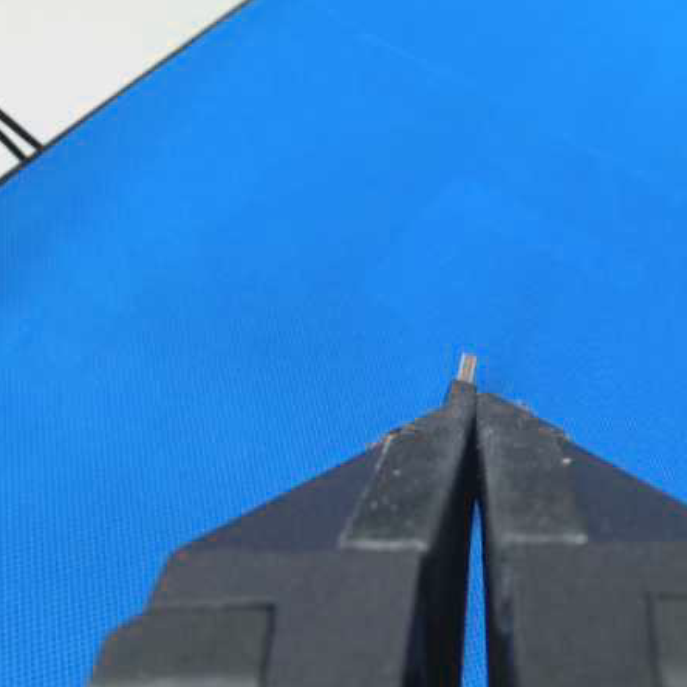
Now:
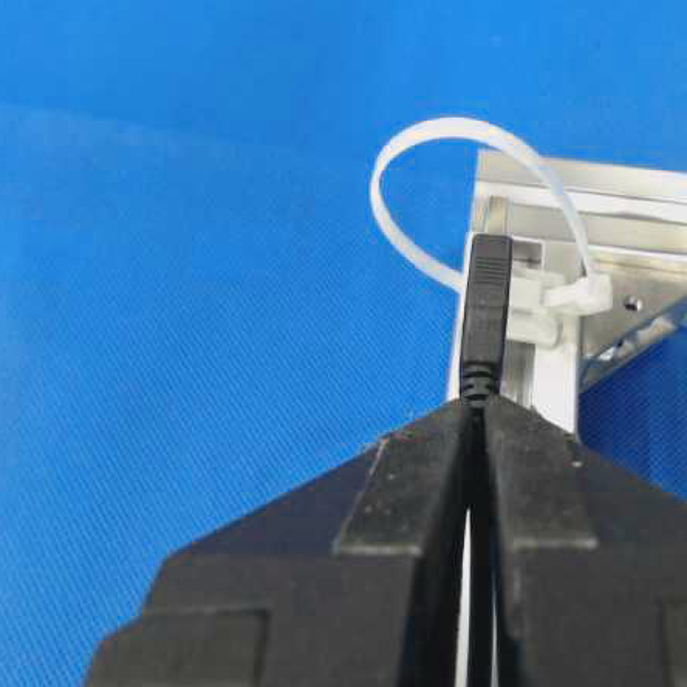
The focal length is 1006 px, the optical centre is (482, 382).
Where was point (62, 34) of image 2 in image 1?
[627, 122]
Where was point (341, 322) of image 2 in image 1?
out of view
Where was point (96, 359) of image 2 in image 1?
[644, 357]
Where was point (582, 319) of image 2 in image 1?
out of view
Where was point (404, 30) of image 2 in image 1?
out of view
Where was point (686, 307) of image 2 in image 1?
out of view
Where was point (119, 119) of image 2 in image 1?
[667, 195]
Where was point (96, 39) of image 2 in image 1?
[652, 133]
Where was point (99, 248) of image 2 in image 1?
[649, 280]
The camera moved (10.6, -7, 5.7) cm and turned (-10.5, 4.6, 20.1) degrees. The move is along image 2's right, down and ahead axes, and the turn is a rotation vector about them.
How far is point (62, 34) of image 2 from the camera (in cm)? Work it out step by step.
In image 1: (627, 122)
Lens distortion: small
Without the rotation = (627, 122) rotated by (10.5, -4.6, -20.1) degrees = (416, -104)
Disparity in x = 416 - 62 = 354 px
Pixels from centre = 416 - 482 = -66 px
Depth = (focal length * move right - pixels from centre * move ahead) / disparity = (1006 * 10.6 - (-66) * 5.7) / 354 = (10663.6 - (-376.2)) / 354 = 11039.8 / 354 = 31.2 cm
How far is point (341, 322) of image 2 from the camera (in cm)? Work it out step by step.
In image 1: out of view, so can't triangulate
Estimated depth: about 26.2 cm
